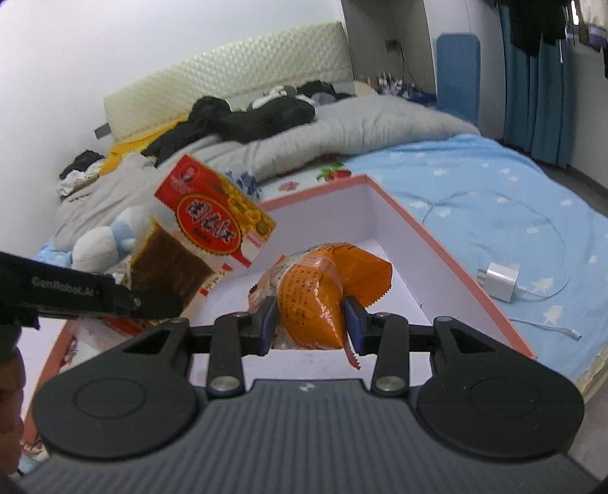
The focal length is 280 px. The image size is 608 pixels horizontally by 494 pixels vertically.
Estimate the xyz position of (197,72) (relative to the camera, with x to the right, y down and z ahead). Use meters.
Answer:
(-0.773, -1.135, 1.614)

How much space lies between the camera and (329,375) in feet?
0.93

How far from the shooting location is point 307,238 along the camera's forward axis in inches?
17.31

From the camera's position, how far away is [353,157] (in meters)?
0.75

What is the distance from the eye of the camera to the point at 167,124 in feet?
5.58

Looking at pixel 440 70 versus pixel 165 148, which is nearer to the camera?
pixel 165 148

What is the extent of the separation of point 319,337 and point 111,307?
99mm

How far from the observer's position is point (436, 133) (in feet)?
2.38

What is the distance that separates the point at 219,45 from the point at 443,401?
217.8 cm

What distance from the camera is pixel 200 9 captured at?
1411 millimetres

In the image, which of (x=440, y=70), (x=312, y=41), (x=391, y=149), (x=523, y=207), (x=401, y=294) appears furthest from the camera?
(x=312, y=41)

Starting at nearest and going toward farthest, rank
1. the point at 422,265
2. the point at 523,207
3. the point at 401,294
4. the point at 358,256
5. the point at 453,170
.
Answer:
the point at 358,256, the point at 422,265, the point at 401,294, the point at 523,207, the point at 453,170

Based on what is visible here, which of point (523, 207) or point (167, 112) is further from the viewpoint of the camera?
point (167, 112)

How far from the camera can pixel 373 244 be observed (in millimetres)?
448

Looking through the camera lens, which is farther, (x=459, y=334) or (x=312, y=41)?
(x=312, y=41)

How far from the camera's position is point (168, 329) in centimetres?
7.9

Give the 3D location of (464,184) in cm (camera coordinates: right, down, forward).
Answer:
(33.4, -10.9, 53.3)

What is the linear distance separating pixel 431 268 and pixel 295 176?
0.53m

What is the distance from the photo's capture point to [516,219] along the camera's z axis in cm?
40.7

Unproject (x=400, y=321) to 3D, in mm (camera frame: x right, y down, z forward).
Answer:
(31, 29, 90)

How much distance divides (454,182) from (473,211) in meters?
0.12

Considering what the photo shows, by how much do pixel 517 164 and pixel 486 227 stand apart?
338 mm

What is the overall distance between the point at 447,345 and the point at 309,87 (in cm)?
166.2
